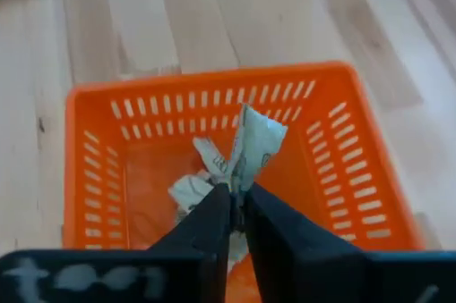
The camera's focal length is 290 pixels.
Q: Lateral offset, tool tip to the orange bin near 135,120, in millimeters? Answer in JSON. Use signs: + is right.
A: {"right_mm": -56}
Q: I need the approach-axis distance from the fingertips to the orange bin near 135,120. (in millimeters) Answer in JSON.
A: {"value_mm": 69}
